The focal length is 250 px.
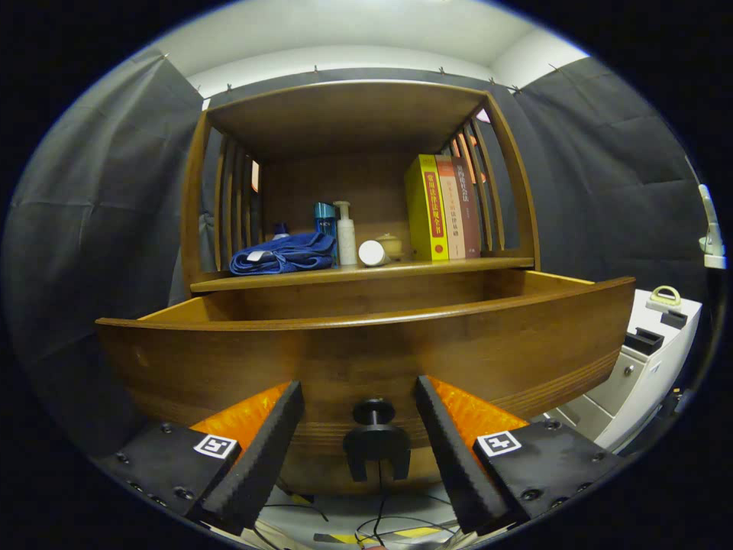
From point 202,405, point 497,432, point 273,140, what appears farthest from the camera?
point 273,140

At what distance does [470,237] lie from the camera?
509mm

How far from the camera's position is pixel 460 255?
1.680 feet

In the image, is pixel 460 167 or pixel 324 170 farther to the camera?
pixel 324 170

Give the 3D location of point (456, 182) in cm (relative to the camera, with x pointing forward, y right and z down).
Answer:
(49.6, 20.5, -24.2)

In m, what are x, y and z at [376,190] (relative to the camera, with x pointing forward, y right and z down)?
(0.683, 0.029, -0.284)

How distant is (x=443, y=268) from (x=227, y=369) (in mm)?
296

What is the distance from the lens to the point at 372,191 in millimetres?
683

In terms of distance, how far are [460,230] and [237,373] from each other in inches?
20.08

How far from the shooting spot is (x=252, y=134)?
1.373 feet

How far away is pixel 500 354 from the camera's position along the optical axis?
147 millimetres

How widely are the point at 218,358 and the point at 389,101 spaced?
52.4cm

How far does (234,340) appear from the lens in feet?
0.456

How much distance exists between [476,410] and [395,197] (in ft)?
2.244

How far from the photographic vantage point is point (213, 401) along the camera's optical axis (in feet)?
0.473

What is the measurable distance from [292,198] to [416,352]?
2.188 feet

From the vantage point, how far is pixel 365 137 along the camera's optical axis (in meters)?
0.530

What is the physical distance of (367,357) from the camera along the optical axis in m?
0.143

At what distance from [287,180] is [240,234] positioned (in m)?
0.275

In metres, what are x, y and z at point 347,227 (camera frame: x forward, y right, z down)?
(0.649, -0.050, -0.147)

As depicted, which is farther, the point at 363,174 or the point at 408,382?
the point at 363,174

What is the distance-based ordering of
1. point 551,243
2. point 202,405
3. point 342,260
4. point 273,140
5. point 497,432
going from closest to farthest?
1. point 497,432
2. point 202,405
3. point 273,140
4. point 342,260
5. point 551,243

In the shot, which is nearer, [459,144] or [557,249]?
[459,144]
